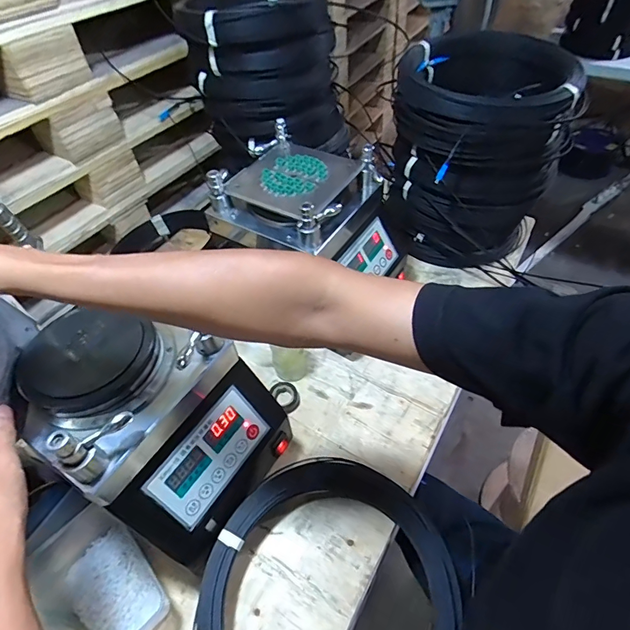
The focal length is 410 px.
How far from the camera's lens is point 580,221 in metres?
2.182

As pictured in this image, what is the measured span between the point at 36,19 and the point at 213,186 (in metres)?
0.456

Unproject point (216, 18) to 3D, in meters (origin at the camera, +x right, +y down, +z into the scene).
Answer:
(-0.171, -0.519, 0.708)

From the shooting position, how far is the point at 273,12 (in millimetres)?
706

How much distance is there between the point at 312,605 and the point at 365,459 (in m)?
0.203

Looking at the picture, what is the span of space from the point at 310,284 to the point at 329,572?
43.3 cm

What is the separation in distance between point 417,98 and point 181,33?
18.41 inches

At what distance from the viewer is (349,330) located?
298mm

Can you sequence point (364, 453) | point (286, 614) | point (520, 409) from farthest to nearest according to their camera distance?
1. point (364, 453)
2. point (286, 614)
3. point (520, 409)

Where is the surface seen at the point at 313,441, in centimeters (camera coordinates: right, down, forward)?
(-0.3, 20.5, 65.8)

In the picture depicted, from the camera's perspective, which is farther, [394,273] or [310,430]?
[394,273]

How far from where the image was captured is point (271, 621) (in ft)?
1.665

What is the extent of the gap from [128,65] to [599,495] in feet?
3.722

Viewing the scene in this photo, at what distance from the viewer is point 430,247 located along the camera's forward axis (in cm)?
86.8

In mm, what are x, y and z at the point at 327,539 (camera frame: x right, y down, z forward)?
(17, 311, 563)

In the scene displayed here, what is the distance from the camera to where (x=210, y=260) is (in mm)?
315

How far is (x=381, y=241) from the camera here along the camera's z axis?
729 millimetres

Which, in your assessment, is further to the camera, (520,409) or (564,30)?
(564,30)

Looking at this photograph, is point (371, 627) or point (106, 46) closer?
point (106, 46)

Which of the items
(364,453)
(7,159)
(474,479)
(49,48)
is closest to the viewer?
(364,453)

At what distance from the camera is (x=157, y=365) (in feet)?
1.566

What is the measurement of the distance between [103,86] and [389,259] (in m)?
0.684

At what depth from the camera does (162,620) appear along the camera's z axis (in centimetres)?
50.1
